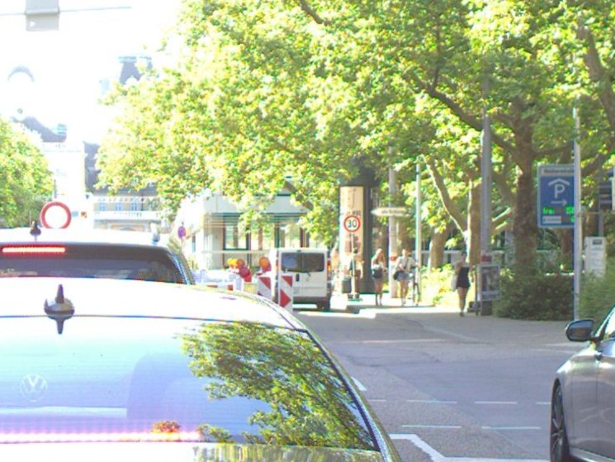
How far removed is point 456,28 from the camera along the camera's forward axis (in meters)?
66.1

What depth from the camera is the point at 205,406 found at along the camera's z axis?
6391 mm

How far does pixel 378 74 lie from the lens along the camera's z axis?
70651mm

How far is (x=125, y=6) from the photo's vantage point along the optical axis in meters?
47.8

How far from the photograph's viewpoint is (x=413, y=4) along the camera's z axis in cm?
7563

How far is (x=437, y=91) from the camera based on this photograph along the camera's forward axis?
228 feet

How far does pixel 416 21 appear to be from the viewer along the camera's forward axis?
6599cm
